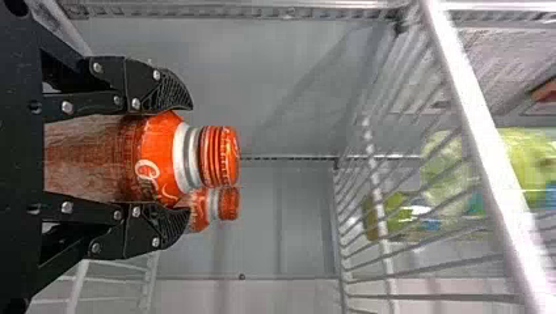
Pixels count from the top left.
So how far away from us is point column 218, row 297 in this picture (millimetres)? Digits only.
406
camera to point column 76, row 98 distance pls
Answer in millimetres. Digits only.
104
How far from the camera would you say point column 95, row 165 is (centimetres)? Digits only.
14.6
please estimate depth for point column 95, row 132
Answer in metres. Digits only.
0.147
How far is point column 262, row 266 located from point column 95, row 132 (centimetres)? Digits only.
35.5
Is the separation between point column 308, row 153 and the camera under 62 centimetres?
Yes.
